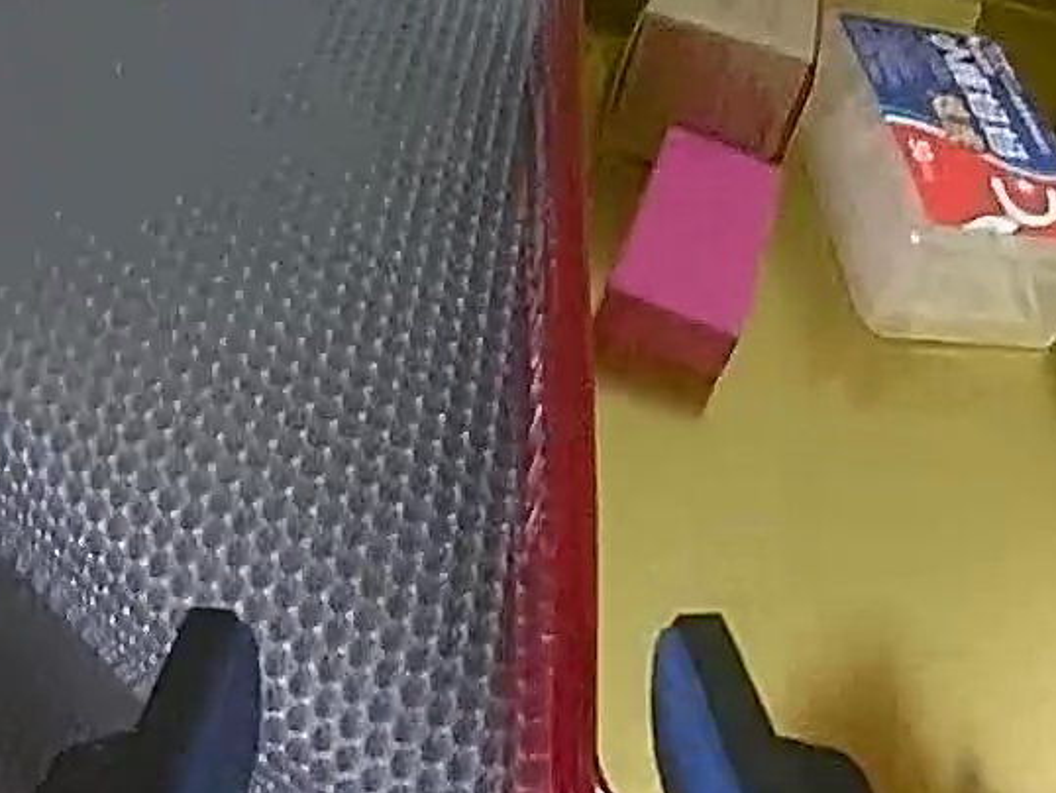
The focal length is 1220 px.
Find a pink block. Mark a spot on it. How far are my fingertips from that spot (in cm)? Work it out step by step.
Where the fingertips would meet: pixel (451, 628), depth ~ 13.1 cm
Pink block: pixel (689, 252), depth ~ 27.3 cm
Forward = object depth - fingertip depth = 27.3 - 13.1 = 14.2 cm
Right of the fingertips ~ 5.4 cm
Down from the fingertips ~ -4.8 cm
Distance = sqrt(forward**2 + right**2 + down**2) = sqrt(14.2**2 + 5.4**2 + (-4.8)**2) = 15.9 cm
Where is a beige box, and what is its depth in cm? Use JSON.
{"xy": [729, 26], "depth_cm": 28.8}
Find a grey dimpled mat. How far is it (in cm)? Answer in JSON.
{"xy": [179, 340], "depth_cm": 27.1}
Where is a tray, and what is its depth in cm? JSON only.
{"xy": [964, 536], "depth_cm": 25.4}
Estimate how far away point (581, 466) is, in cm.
19.8
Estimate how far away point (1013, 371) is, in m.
0.285
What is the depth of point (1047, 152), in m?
0.290
